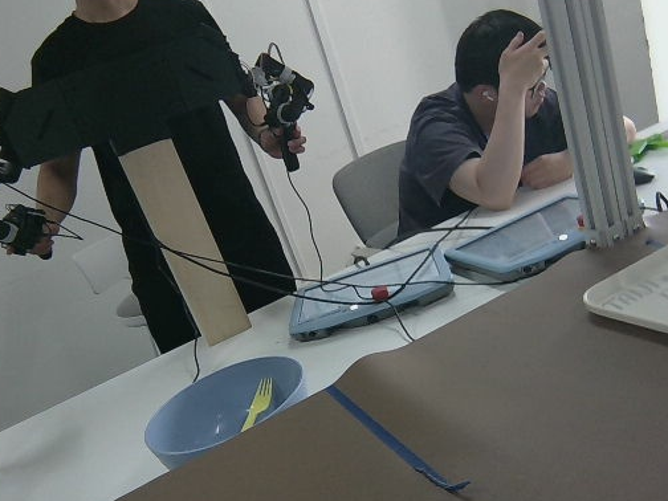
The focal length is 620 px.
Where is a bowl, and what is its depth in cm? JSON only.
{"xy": [206, 415], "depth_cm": 77.9}
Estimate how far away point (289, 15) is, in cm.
242.2
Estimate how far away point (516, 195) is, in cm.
146.4
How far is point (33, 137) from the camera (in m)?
1.021
